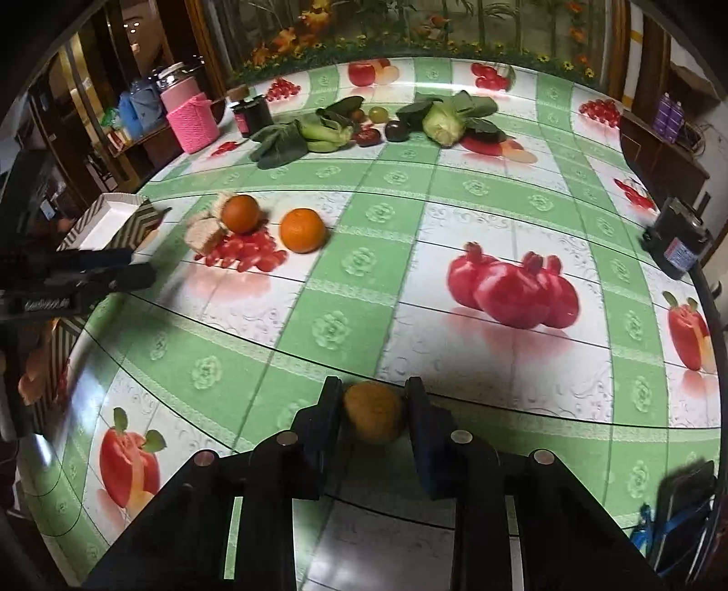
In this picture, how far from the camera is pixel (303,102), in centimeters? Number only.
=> 39.3
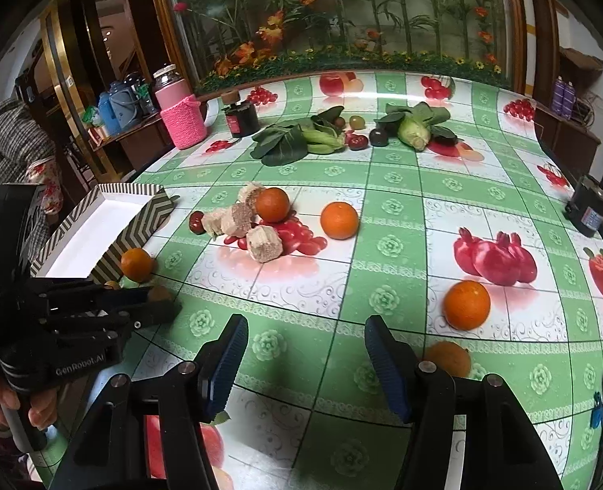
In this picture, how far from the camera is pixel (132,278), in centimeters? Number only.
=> 19.7
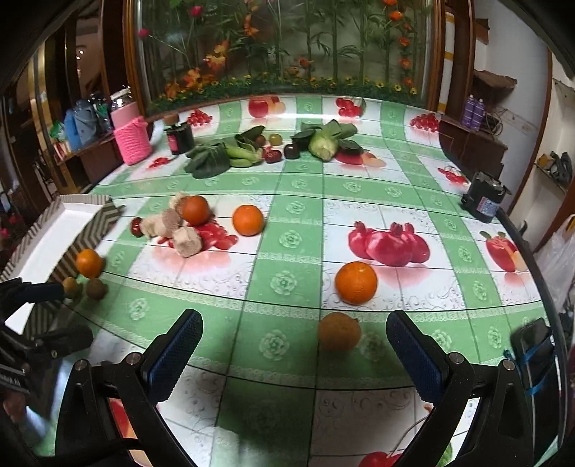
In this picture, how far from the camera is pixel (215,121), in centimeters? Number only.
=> 47.4
